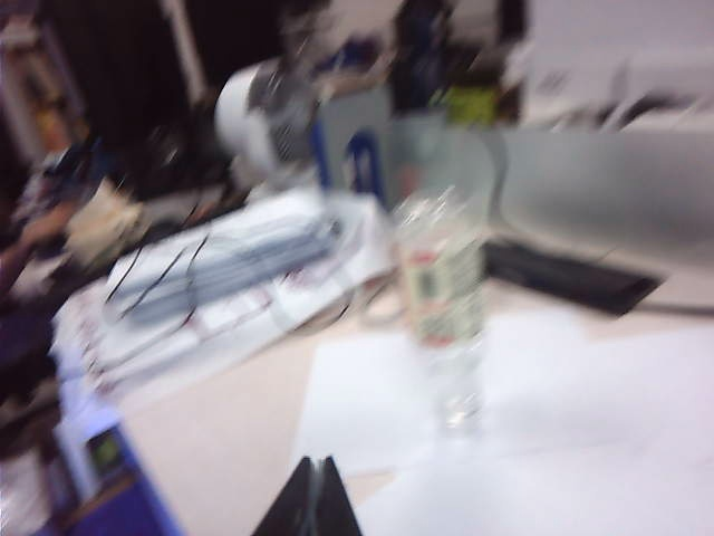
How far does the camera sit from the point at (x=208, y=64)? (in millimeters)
1663 mm
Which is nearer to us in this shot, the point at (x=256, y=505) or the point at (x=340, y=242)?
the point at (x=256, y=505)
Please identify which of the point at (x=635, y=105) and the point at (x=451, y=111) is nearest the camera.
the point at (x=635, y=105)
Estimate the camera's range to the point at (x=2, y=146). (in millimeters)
2385 mm
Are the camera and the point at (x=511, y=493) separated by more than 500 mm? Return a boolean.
false
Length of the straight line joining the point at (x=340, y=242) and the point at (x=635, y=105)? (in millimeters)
483 mm
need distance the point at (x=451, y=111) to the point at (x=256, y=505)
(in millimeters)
885 mm
